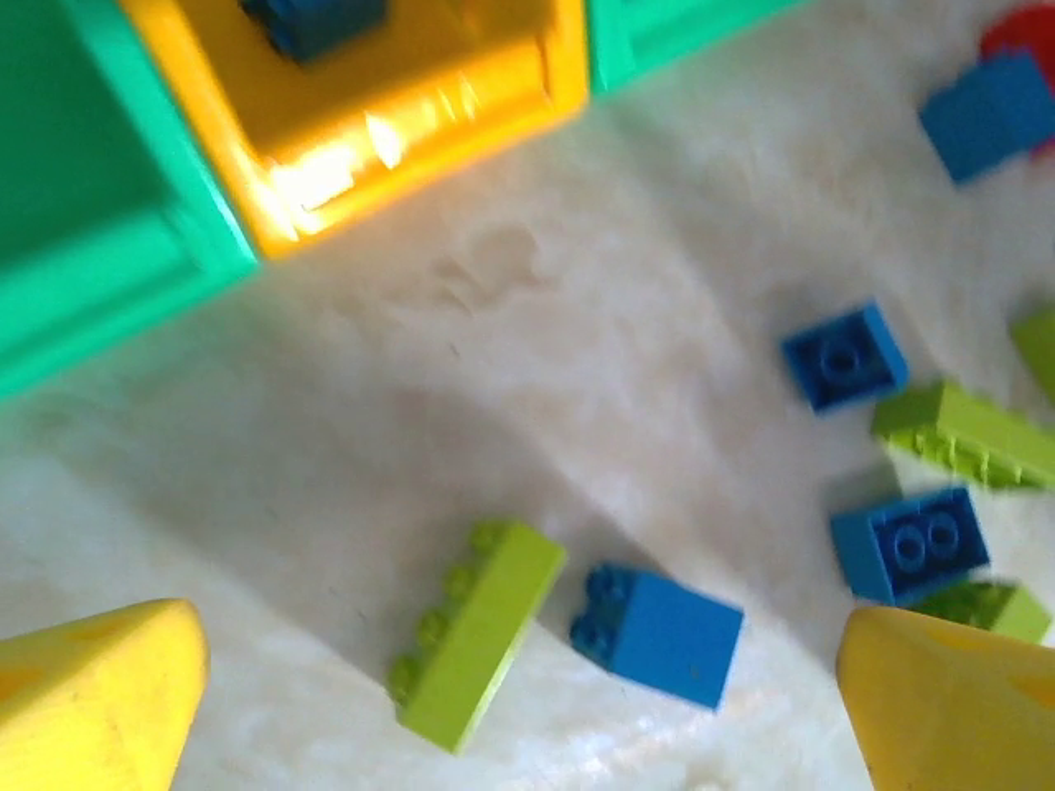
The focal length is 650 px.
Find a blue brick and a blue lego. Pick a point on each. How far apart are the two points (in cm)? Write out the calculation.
Blue brick: pixel (902, 551), depth ~ 23.7 cm
Blue lego: pixel (650, 630), depth ~ 19.3 cm
Difference in the image plane ~ 10.3 cm
Depth difference = 23.7 - 19.3 = 4.4 cm
Distance = sqrt(difference in the image plane**2 + depth difference**2) = sqrt(10.3**2 + 4.4**2) = 11.2 cm
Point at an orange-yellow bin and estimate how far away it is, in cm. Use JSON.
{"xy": [314, 144], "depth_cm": 17.7}
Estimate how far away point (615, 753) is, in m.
0.215
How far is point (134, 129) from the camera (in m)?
0.150
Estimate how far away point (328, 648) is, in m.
0.199
